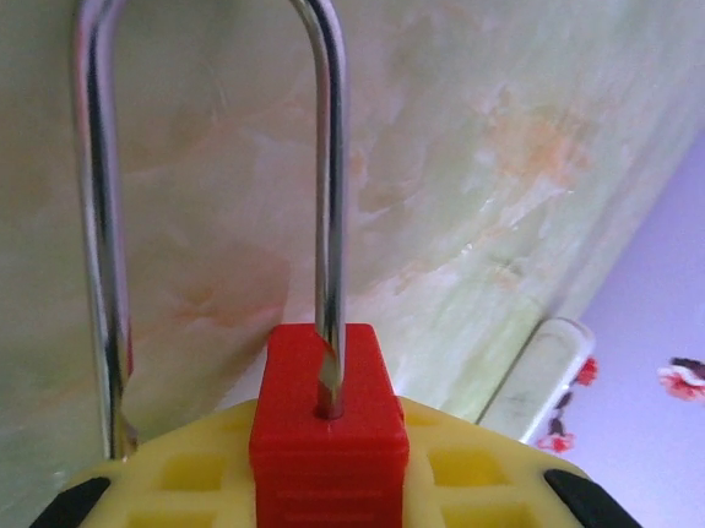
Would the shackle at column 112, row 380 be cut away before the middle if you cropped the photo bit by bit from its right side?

no

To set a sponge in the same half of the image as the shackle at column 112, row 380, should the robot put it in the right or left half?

left

